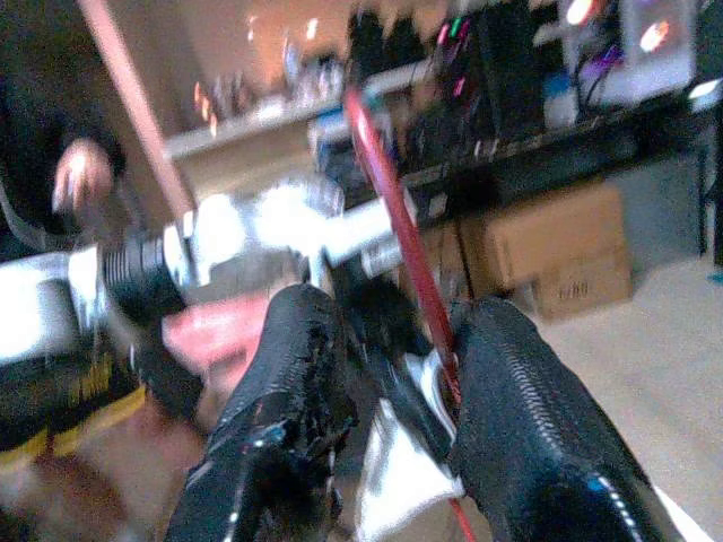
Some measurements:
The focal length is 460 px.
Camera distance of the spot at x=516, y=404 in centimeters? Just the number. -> 6.4
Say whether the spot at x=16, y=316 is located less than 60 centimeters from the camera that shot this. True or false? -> true
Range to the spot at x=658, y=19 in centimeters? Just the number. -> 122.1
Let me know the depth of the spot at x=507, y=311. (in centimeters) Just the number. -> 9.3
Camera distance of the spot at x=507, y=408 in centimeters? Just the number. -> 6.6
